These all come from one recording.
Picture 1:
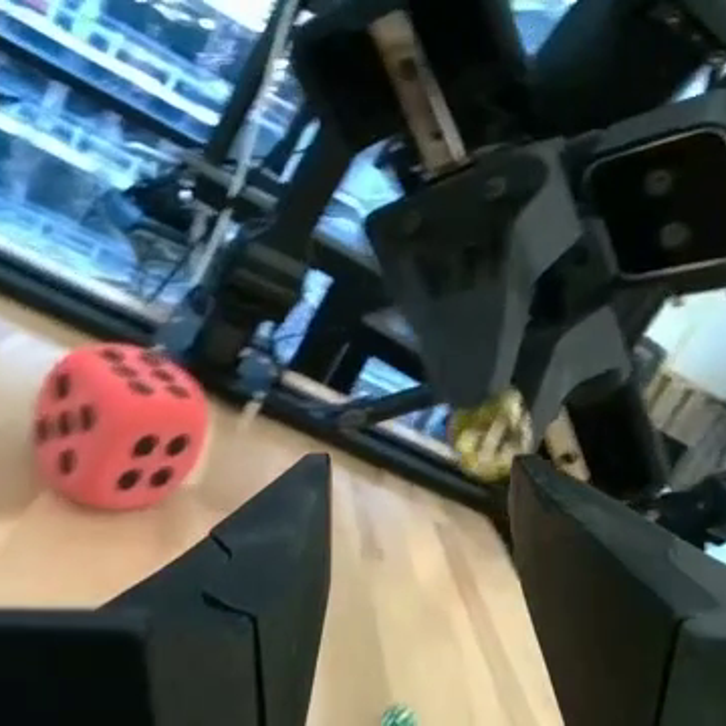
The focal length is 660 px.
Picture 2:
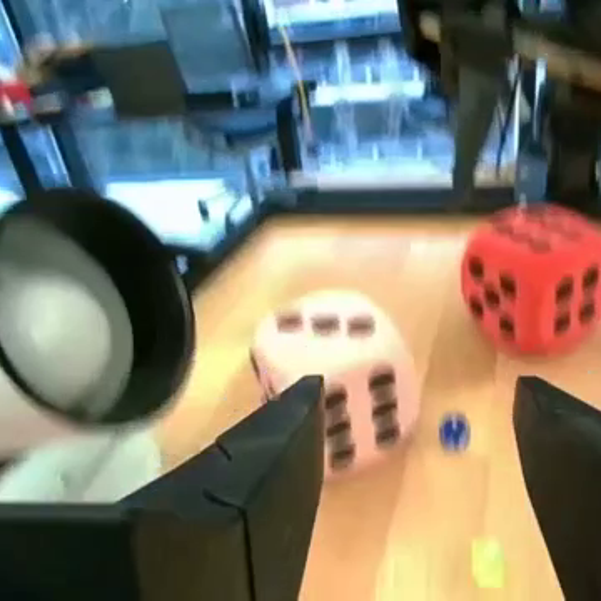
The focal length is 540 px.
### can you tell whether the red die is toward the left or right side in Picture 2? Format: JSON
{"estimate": "right"}

